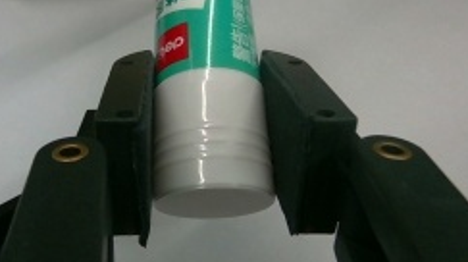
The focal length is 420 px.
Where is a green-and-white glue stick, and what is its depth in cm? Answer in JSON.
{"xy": [195, 20], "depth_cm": 8.7}
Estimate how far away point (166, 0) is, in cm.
9.4
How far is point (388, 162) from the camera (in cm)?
6.5
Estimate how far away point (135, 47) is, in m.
0.180
